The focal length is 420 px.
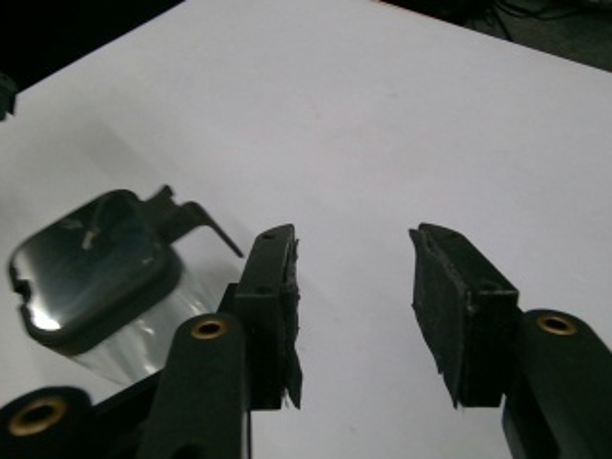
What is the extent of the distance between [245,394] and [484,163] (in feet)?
0.996

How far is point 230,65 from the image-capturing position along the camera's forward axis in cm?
45.2

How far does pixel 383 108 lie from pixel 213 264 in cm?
20.4

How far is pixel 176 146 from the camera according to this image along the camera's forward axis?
38.7cm

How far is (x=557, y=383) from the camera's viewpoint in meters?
0.057

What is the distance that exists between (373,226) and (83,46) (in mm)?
530

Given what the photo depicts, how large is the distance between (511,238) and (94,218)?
257 millimetres

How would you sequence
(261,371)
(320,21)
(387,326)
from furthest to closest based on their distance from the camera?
(320,21) > (387,326) > (261,371)

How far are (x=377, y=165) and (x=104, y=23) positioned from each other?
489 mm

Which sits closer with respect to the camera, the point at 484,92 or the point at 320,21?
the point at 484,92

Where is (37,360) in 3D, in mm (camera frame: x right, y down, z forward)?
(-181, 88, 283)

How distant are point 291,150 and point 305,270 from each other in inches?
4.79

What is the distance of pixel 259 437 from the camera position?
23.0cm

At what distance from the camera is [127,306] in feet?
0.641

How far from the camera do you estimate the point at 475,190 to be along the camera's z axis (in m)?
0.303

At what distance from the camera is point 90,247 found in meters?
0.211

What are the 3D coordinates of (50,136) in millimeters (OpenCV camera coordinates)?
(-259, -94, 429)

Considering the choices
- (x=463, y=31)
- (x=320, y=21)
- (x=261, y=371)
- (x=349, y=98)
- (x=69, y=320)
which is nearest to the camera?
(x=261, y=371)

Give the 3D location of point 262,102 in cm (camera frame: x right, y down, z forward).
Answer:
(-4.1, -12.4, 40.5)

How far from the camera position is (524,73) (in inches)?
14.47

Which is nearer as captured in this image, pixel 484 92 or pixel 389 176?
pixel 389 176

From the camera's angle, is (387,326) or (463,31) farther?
(463,31)

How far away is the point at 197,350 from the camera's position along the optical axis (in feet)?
0.219
